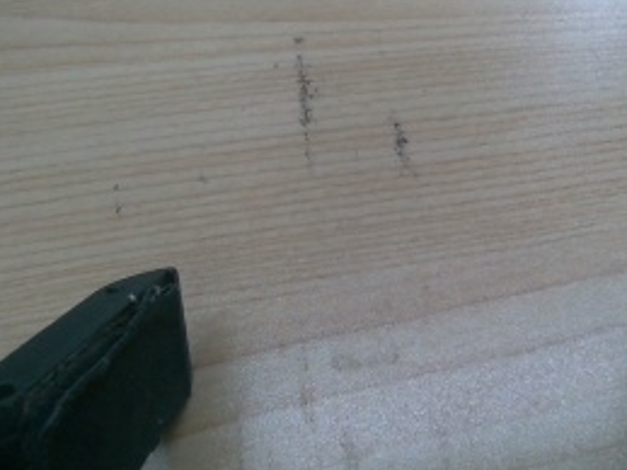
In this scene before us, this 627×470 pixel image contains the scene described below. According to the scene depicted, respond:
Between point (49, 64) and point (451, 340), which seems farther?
point (49, 64)

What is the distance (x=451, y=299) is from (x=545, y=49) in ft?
0.242

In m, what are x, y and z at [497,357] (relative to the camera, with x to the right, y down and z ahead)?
(0.034, 0.023, 0.093)

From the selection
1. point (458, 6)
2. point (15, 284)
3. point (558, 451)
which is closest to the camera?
point (558, 451)

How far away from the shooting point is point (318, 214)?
4.49 inches

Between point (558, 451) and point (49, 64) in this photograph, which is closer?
point (558, 451)

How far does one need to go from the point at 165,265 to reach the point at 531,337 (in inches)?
2.94

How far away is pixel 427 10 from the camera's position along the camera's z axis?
140 mm

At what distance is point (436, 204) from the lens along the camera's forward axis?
0.364 ft

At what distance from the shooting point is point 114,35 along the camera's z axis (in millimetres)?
149

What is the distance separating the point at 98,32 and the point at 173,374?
0.107 metres

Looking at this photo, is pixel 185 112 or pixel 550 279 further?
pixel 185 112

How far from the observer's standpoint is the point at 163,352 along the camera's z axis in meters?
0.080

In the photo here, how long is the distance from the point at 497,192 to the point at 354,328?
43mm

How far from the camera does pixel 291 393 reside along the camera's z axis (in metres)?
0.096

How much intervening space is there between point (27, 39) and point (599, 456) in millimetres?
167

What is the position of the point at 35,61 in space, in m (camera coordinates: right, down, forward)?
(-0.071, -0.044, 0.148)

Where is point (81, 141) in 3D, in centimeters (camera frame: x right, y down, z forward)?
(-5.4, -2.2, 13.3)

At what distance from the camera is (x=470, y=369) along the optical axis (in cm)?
9.3

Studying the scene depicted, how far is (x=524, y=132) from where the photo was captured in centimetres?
11.7

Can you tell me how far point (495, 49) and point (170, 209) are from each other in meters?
0.088

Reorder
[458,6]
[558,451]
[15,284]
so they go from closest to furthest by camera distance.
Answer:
[558,451], [15,284], [458,6]

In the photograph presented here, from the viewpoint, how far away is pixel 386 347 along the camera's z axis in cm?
9.8
